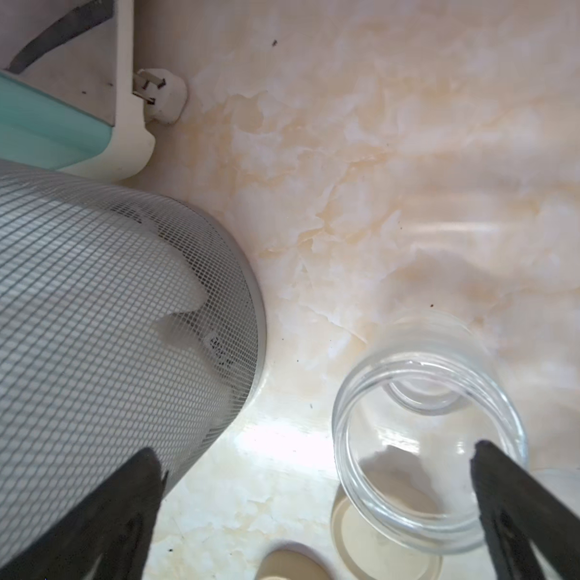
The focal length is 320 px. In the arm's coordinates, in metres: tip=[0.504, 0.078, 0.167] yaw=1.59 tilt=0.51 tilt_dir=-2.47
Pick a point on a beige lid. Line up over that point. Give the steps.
Beige lid: at (374, 558)
Where the gripper would land: (385, 340)
Gap right in the image: about -0.004 m
Gap up in the image: about -0.155 m
Image right, in the arm's axes = (cos(yaw), sin(yaw)) = (cos(1.59), sin(1.59)) = (-0.019, 1.000)
Image up, in the arm's axes = (-sin(yaw), cos(yaw)) = (-1.000, -0.019)
Move = gap right * image right + gap up * image up = -0.004 * (-0.019, 1.000) + (-0.155) * (-1.000, -0.019) = (0.155, -0.001) m
New position = tip + move = (0.504, 0.078) + (0.155, -0.001) = (0.659, 0.077) m
Length of the move = sqrt(0.155^2 + (-0.001)^2) = 0.155 m
Lined up already (within 0.02 m)? 0.155 >= 0.02, so no
